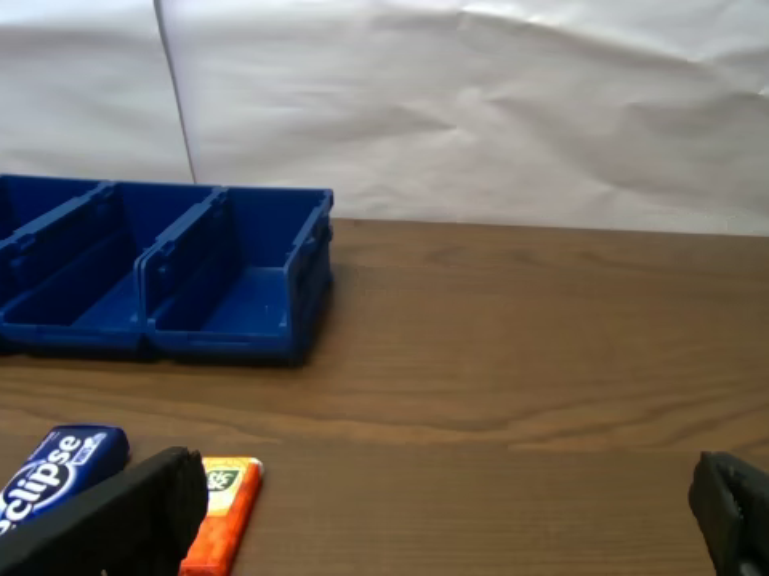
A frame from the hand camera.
the blue candy pack camera distance (m): 0.256
TCP approach offset of the orange box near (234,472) (m): 0.095
the orange box side relative to gripper (left/right): left
the blue candy pack offset left or right of the jaws (m): 0.193 left
